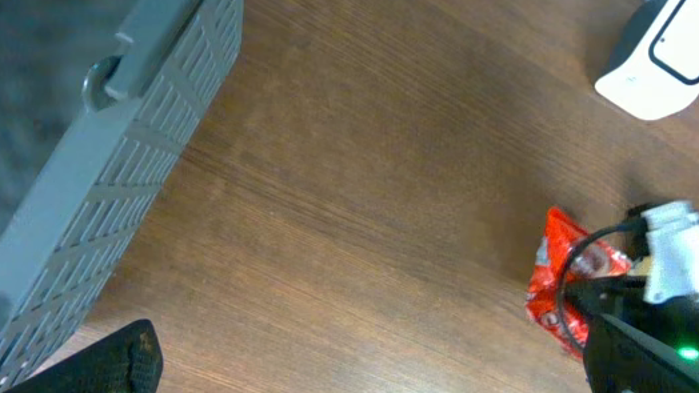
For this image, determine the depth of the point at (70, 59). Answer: 385 millimetres
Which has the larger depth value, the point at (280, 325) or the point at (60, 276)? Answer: the point at (280, 325)
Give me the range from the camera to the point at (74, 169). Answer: 158 millimetres
